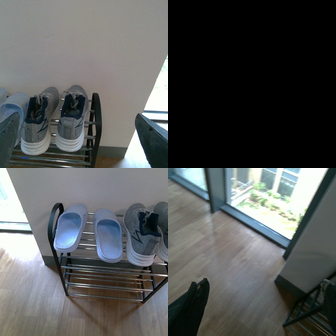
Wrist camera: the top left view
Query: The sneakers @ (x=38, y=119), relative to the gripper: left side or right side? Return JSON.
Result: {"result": "left"}
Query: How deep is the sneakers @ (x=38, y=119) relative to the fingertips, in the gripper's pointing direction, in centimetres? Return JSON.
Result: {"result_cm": 20.9}
